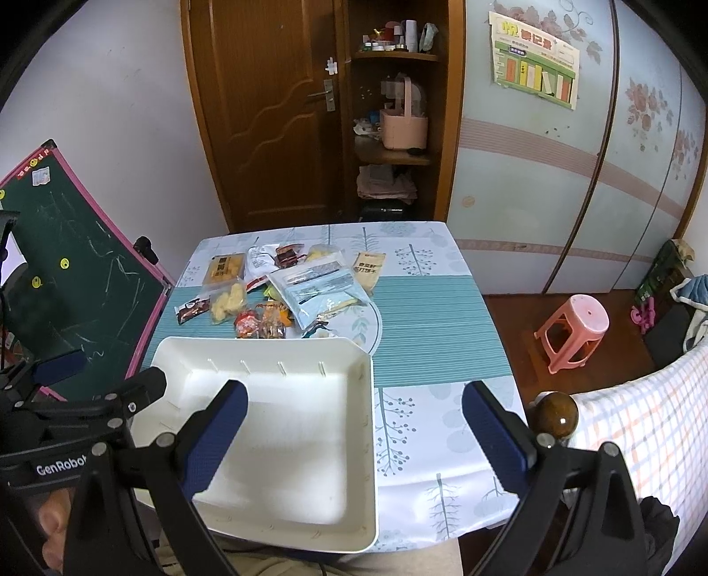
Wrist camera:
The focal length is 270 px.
Query: Of pixel (287,179) and pixel (533,310), which lies nearer to the camera?
Result: The nearer one is pixel (533,310).
Query: i need the depth for pixel (265,437)
I need it in cm.
Result: The camera is 32.5cm from pixel (265,437).
Query: Please estimate how far pixel (533,310) lies from pixel (472,239). I need it in cm.
Result: Estimated: 63.6cm.
